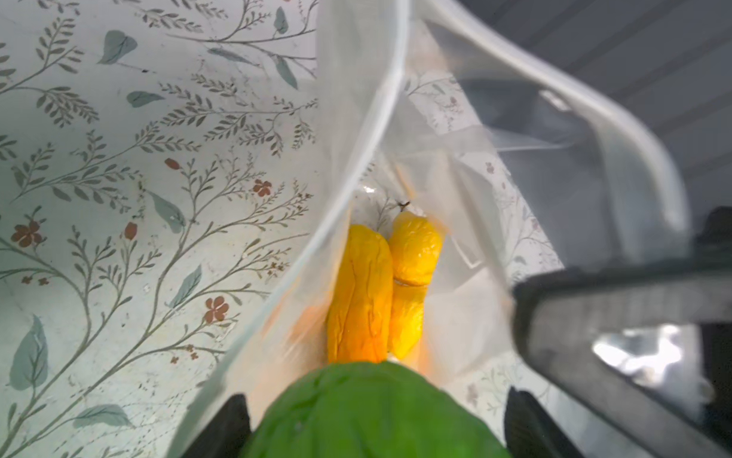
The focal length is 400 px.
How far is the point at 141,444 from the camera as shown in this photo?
228 millimetres

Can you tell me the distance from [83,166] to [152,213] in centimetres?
4.6

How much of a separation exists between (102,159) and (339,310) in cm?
17.9

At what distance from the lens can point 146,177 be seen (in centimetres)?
26.3

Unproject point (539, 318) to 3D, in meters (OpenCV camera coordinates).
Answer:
(0.037, 0.017, 0.086)

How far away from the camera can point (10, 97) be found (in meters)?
0.232

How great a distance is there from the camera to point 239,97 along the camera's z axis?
0.321 meters

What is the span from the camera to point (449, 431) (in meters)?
0.078

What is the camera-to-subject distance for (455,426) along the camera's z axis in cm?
7.9

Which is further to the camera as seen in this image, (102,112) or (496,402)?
(496,402)

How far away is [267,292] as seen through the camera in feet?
0.952

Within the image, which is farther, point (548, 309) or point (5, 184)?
point (5, 184)

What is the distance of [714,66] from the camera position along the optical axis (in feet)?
1.320

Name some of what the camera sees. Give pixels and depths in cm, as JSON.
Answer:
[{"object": "wrinkled light-green leafy toy ball", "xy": [379, 455], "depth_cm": 7.3}]

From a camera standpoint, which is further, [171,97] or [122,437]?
[171,97]

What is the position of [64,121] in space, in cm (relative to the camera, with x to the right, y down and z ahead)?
(-18.3, -6.2, 24.5)

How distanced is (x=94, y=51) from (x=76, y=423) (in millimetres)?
211

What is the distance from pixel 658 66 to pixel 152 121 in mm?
516
